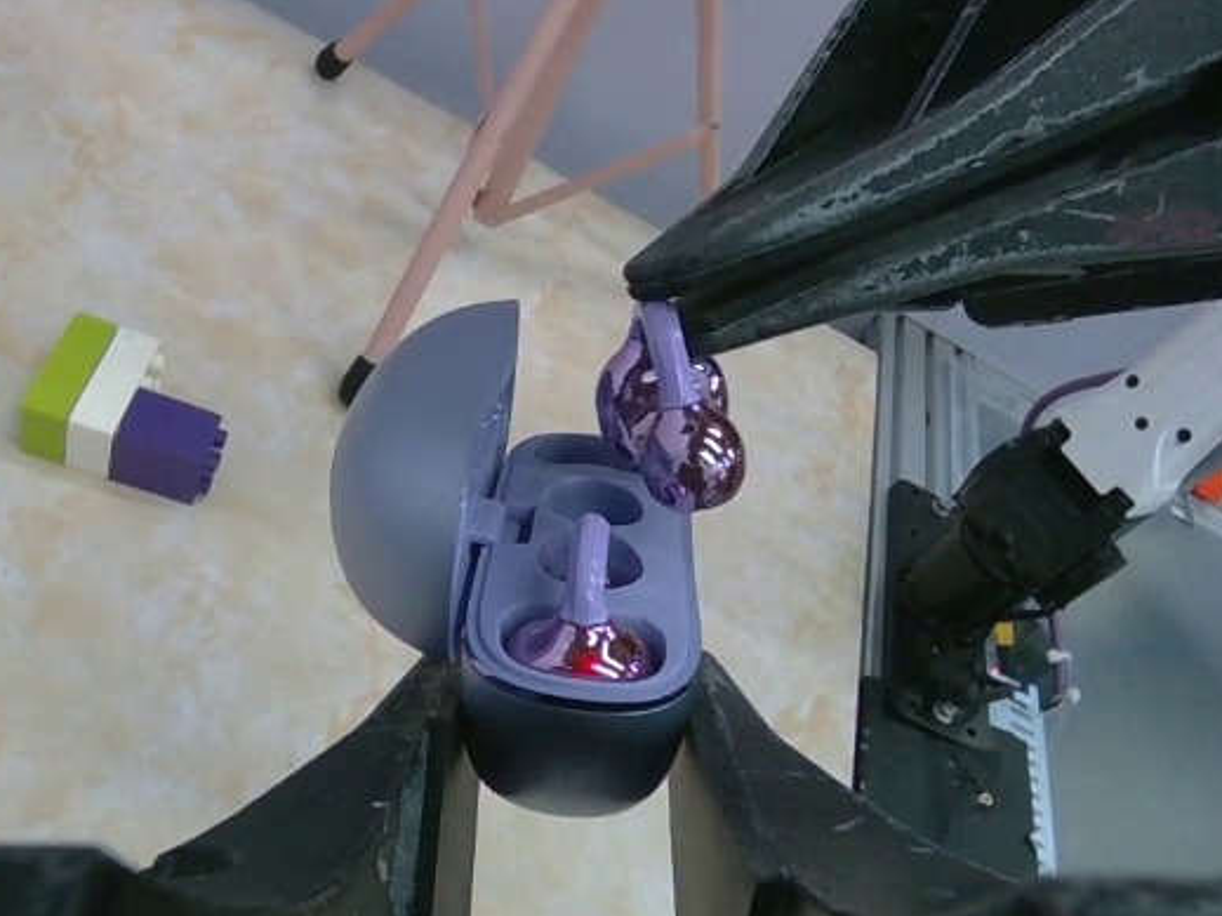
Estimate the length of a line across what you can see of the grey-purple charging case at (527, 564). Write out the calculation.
True size ≈ 5.8 cm
Endpoints: (386, 358), (668, 770)
Size in pixels = sqrt((668 - 386)^2 + (770 - 358)^2) = 499 px
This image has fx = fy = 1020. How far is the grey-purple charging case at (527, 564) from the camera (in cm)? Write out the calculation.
Distance from the camera = focal length * true size / size in pixels = 1020 * 5.8 / 499 = 11.9 cm
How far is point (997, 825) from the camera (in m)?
0.560
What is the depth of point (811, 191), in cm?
11.6
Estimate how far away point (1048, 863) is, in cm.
56.2
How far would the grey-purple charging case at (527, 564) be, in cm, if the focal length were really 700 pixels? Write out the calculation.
Distance from the camera = focal length * true size / size in pixels = 700 * 5.8 / 499 = 8.1 cm
